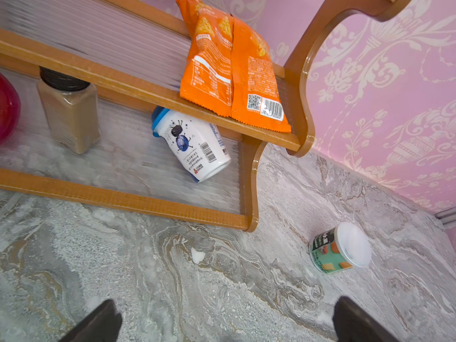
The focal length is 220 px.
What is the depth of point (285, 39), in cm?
40.8
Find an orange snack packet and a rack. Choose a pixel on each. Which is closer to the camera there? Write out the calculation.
Orange snack packet: at (257, 107), depth ≈ 24.1 cm
Rack: at (2, 47), depth ≈ 16.4 cm
Compare the depths: 16.4 < 24.1
Answer: rack
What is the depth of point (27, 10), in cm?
19.8
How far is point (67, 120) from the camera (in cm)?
24.5
